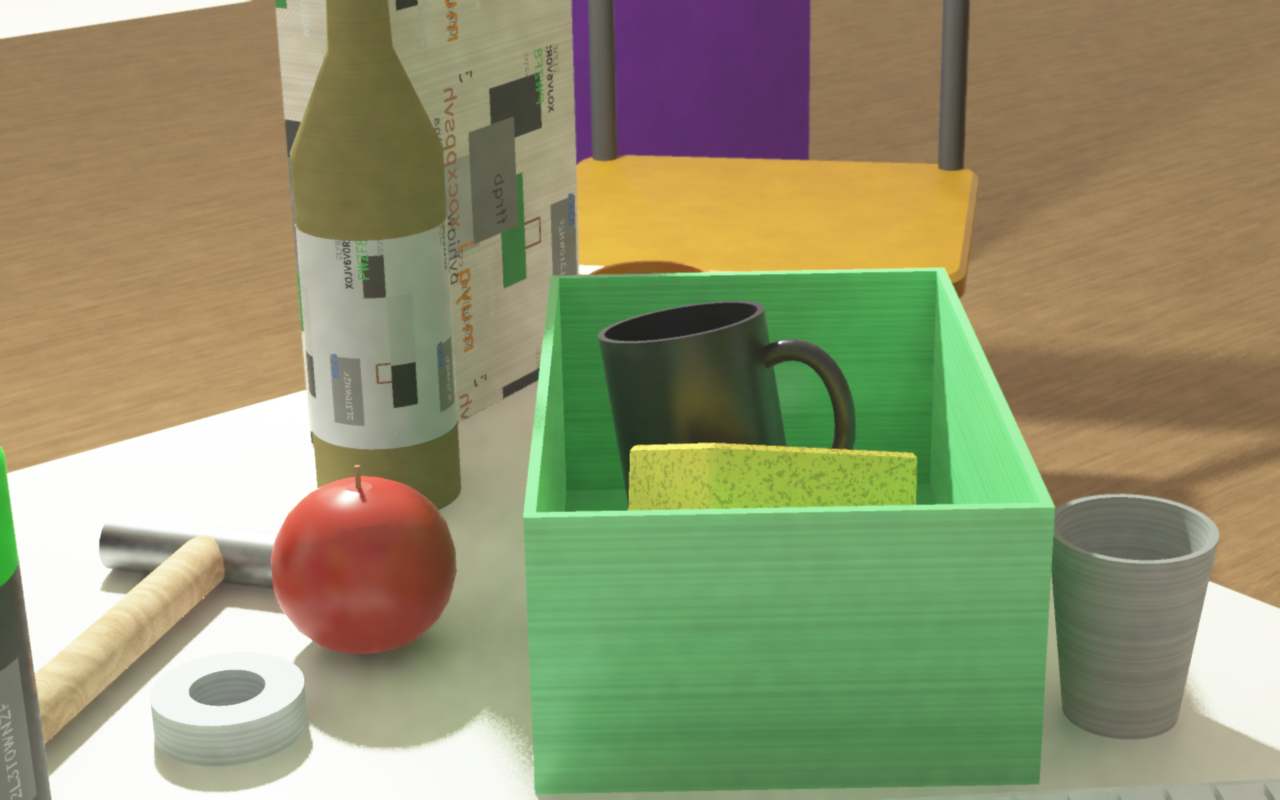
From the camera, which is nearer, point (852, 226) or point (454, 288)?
point (454, 288)

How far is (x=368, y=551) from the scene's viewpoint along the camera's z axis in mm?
918

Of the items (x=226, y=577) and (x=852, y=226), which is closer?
(x=226, y=577)

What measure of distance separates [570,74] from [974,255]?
2.37m

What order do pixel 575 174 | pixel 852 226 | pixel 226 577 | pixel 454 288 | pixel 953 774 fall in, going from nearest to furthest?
pixel 953 774, pixel 226 577, pixel 454 288, pixel 575 174, pixel 852 226

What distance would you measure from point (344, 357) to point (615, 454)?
151mm

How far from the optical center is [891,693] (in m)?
0.83

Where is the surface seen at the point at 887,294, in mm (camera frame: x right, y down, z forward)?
(126, -54, 1082)

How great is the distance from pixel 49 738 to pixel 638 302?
1.209 ft

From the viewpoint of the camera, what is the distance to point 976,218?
3.75 metres

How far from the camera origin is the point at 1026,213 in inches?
148.45

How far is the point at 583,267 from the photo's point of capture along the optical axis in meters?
1.99

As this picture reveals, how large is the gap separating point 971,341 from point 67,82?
14.052 ft

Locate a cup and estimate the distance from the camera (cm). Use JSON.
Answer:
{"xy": [1128, 609], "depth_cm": 84.7}

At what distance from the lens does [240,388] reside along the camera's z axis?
301.9 centimetres

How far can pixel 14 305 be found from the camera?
339.1 cm

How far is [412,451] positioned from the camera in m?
1.09

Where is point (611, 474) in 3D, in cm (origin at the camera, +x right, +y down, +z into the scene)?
(-1.5, 3.9, 111.6)
